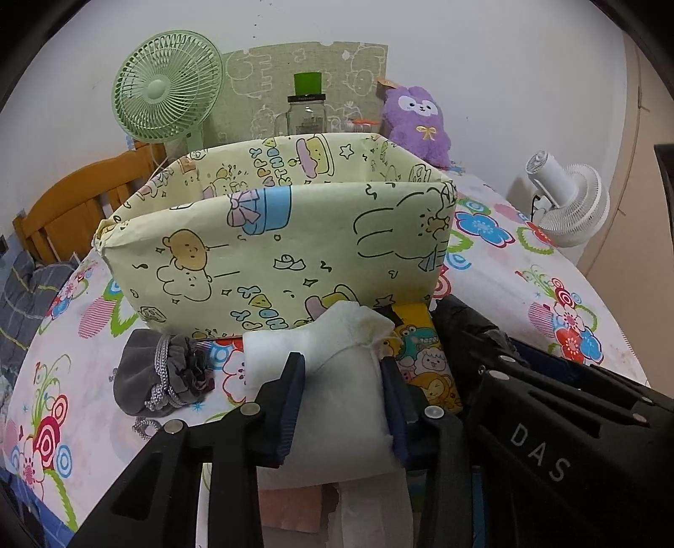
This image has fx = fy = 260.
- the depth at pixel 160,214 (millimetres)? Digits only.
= 92
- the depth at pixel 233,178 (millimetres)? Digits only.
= 218
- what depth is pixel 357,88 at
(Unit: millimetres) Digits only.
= 462
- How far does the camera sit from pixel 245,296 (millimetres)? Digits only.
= 133
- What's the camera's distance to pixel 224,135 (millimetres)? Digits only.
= 500
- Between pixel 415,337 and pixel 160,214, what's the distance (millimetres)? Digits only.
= 143
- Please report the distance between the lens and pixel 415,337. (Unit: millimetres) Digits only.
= 138
